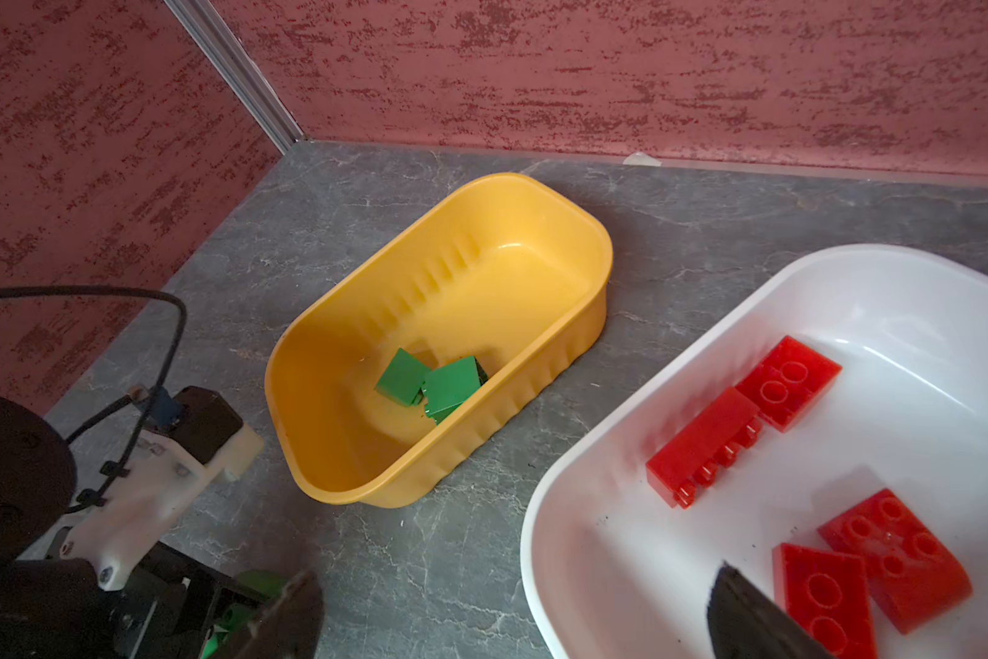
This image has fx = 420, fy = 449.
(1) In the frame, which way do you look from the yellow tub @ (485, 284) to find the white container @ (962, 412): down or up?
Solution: down
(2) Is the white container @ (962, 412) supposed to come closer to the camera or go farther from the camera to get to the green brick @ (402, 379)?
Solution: farther
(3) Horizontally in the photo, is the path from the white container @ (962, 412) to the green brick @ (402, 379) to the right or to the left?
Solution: left
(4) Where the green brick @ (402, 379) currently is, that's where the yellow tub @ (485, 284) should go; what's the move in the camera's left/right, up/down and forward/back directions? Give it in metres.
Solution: left by 0.059; down by 0.076; back by 0.053
